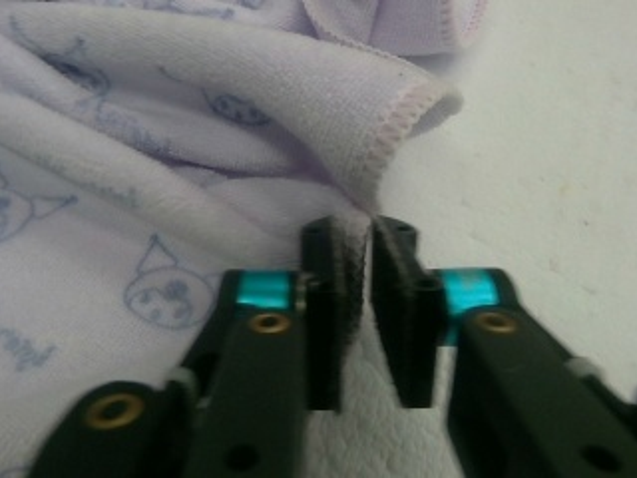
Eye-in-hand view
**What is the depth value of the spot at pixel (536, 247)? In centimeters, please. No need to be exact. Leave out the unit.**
13

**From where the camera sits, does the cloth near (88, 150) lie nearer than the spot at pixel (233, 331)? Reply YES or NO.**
NO

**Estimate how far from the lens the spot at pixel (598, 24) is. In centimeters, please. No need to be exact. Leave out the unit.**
19

